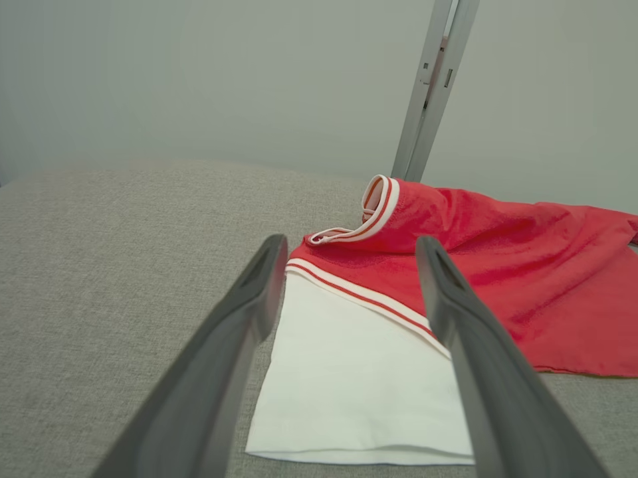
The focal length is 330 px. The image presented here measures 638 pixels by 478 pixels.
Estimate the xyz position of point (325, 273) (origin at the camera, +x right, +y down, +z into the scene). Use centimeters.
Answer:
(0.6, 2.7, 25.7)

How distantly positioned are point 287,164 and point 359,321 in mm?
578

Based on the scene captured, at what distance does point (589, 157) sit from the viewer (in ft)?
2.25

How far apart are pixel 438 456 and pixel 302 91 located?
0.65 meters

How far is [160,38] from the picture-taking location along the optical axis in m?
0.62

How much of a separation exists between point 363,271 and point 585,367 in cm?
17.4

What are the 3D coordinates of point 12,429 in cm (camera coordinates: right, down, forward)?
(-15.4, 9.6, 16.4)

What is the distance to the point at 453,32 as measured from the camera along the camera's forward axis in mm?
572

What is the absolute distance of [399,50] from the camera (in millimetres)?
597

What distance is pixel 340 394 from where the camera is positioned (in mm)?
190

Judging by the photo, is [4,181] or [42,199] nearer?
[42,199]

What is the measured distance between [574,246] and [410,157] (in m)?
0.45

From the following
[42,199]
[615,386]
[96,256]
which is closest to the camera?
[615,386]

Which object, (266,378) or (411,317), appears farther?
(411,317)

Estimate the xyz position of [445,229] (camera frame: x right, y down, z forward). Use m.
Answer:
(0.116, -0.009, 0.288)

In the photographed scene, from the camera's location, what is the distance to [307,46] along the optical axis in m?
0.61

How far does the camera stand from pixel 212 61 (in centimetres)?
63.4

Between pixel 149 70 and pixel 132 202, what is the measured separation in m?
0.47

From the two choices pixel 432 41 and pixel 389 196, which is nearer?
pixel 389 196

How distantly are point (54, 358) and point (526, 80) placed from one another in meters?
0.81

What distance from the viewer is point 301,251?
27.3cm

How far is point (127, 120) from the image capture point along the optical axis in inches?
28.10

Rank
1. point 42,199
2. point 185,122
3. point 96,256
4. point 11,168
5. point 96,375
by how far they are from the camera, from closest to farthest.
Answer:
point 96,375, point 96,256, point 42,199, point 185,122, point 11,168
